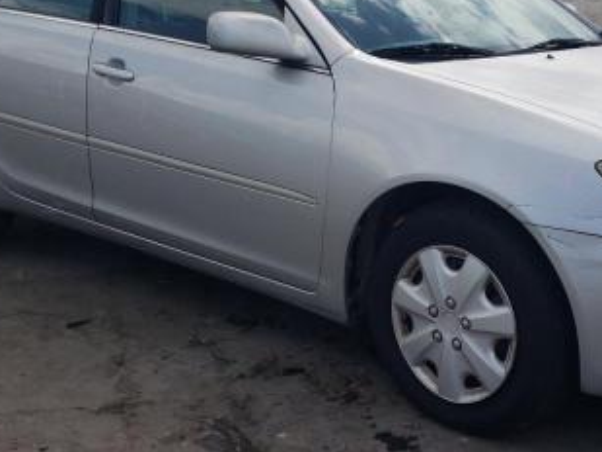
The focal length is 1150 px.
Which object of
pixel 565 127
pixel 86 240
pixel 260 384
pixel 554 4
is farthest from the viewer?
pixel 86 240

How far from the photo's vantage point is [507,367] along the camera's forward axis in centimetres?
338

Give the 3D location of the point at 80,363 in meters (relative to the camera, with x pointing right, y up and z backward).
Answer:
(-0.79, -0.50, -4.27)

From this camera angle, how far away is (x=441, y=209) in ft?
11.4

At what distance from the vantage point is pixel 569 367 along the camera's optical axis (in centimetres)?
331

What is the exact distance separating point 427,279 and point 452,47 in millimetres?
910

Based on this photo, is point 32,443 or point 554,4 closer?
point 32,443

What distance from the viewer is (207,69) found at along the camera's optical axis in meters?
4.13

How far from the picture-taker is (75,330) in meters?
4.60

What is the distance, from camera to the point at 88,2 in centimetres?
472

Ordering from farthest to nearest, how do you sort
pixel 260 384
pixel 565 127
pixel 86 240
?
pixel 86 240 > pixel 260 384 > pixel 565 127

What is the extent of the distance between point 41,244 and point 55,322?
110 cm

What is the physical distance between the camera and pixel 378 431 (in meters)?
3.66

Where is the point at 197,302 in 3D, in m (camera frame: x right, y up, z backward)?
(-0.43, -0.32, -4.85)

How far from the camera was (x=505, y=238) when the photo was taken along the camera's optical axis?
3306 millimetres

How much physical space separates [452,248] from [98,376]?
1443 mm

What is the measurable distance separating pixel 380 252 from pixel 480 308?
1.37 ft

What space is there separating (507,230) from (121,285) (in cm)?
226

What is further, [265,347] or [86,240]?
[86,240]

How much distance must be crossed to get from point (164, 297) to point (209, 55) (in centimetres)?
123

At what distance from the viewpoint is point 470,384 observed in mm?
3516

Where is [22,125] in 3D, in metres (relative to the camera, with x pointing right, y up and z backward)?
(-1.17, 0.42, -4.93)

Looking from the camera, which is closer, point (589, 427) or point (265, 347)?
point (589, 427)
